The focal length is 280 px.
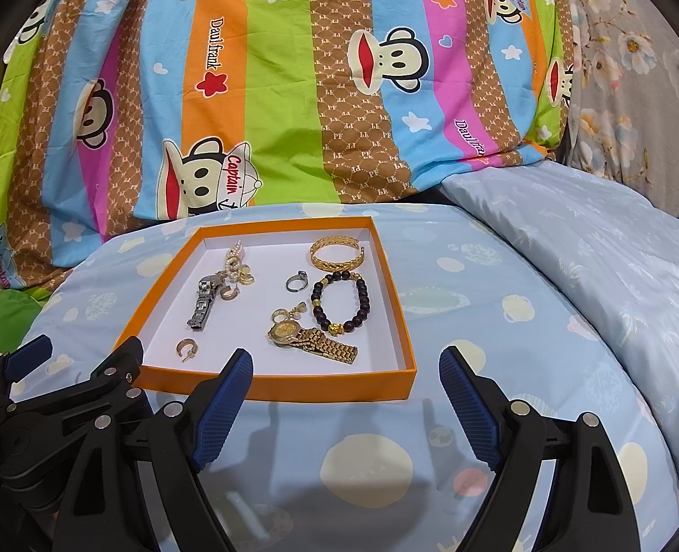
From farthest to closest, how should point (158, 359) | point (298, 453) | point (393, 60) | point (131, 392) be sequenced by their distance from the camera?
point (393, 60)
point (158, 359)
point (298, 453)
point (131, 392)

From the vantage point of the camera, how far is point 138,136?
0.43m

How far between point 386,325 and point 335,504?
5.35 inches

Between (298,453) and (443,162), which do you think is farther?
(443,162)

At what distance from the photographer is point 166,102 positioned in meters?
0.39

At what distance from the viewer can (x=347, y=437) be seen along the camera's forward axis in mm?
137

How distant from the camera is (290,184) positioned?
1.607 feet

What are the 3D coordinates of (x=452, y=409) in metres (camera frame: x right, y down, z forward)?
(0.069, 0.082, 0.146)

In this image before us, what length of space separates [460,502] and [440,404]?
0.214ft

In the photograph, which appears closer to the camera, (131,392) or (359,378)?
(131,392)

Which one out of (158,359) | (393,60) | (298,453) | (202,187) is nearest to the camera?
(298,453)

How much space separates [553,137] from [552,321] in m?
0.85

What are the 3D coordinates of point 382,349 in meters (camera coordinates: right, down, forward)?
(0.030, 0.052, 0.189)

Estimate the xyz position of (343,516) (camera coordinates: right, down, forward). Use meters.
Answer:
(0.001, 0.118, 0.097)

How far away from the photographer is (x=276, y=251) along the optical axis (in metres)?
0.31

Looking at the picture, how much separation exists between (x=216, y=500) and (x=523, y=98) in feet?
3.11

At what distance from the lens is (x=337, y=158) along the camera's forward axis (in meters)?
0.49

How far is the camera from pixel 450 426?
136mm

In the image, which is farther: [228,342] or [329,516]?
[228,342]

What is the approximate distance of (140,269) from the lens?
0.929ft

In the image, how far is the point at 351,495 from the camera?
0.352 ft

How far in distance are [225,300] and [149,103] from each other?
0.49 metres

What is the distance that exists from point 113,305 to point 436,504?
1.108ft
